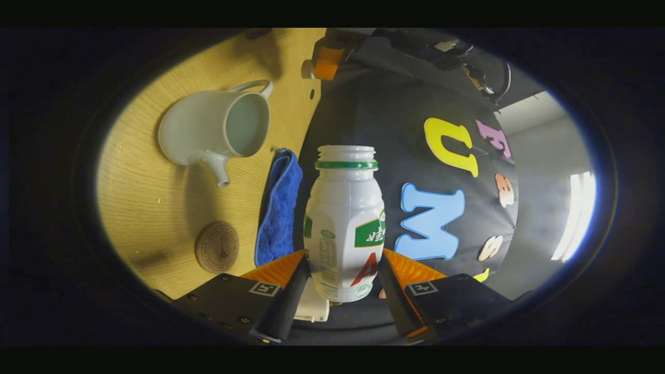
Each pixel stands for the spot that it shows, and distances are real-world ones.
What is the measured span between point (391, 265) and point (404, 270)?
0.043 ft

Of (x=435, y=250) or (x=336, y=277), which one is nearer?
(x=336, y=277)

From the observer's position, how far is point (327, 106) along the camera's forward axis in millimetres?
490

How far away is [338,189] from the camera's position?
9.3 cm

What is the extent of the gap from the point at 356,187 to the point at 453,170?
60.2cm

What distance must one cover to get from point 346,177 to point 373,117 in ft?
1.721

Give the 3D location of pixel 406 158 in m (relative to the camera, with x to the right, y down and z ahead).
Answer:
(0.254, -0.161, 0.485)

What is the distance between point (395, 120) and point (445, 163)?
266 millimetres

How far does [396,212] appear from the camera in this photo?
0.508 meters

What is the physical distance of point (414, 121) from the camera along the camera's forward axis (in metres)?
0.465

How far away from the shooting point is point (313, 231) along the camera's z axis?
106 mm

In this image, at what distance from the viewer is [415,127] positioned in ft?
1.530

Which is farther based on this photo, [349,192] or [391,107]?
[391,107]

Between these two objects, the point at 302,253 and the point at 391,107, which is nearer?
the point at 302,253

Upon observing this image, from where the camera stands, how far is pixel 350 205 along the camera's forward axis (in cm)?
9.2

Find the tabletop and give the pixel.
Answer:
(141, 208)

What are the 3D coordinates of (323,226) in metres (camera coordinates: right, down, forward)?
(-0.006, 0.019, 0.098)

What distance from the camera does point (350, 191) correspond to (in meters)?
0.092
